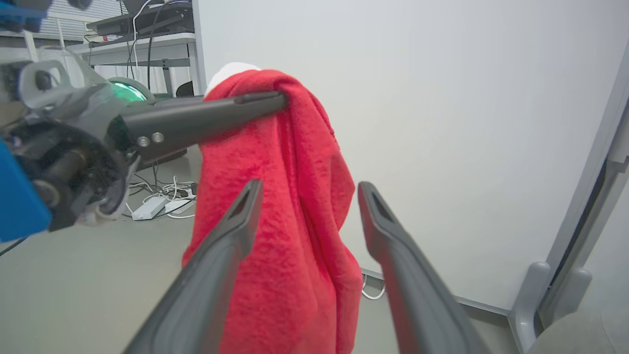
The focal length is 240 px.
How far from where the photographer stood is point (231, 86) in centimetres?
11.9

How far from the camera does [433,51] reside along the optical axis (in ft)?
1.588

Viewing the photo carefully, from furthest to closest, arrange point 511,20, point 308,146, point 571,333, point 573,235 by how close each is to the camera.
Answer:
point 573,235 → point 511,20 → point 571,333 → point 308,146

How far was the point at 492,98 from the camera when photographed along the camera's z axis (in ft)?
1.536

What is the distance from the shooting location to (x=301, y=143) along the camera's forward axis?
126mm

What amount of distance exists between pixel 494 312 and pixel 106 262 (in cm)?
124.2

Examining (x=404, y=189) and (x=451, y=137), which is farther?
(x=404, y=189)

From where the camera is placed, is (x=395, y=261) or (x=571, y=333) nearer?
(x=395, y=261)

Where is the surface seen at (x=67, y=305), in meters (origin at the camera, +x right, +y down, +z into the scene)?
(-0.725, 0.386, 0.665)

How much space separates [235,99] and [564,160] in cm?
62.9

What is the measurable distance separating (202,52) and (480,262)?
960 mm

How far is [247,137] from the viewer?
0.397ft

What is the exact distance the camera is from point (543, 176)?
472 millimetres

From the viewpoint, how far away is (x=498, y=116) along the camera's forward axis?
0.474 meters

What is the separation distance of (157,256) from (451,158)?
1008 millimetres

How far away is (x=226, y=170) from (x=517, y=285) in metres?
0.746

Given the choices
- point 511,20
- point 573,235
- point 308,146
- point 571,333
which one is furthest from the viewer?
point 573,235

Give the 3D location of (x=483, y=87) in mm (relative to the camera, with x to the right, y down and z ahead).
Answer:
(341, -173, 469)

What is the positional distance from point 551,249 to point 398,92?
486mm

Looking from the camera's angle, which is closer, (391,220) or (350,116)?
(391,220)

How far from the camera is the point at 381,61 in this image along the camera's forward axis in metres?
0.530

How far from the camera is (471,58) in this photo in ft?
1.516

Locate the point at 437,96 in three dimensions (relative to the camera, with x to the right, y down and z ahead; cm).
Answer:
(26.5, -16.7, 50.7)
